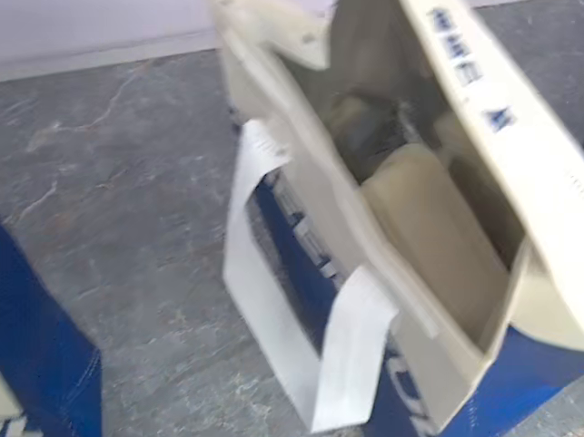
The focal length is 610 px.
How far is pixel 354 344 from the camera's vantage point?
278 mm

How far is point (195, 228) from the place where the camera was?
20.38 inches

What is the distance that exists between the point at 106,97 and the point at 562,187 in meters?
0.48

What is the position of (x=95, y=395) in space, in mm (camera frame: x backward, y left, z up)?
(-423, 130, -113)

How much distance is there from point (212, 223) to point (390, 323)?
281 mm

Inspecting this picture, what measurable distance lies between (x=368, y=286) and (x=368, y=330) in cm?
2.4

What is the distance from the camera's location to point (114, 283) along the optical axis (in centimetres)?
49.5

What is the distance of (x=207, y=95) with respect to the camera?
0.59 m

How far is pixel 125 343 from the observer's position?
0.47m

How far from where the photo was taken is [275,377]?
45.4cm

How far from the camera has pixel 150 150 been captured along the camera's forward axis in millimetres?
557

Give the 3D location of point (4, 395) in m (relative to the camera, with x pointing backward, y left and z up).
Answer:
(-0.244, 0.109, -0.064)

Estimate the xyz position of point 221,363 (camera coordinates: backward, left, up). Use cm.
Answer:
(-46.2, 5.0, -10.2)

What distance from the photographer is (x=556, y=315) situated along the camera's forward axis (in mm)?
200

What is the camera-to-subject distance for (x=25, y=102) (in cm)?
58.5
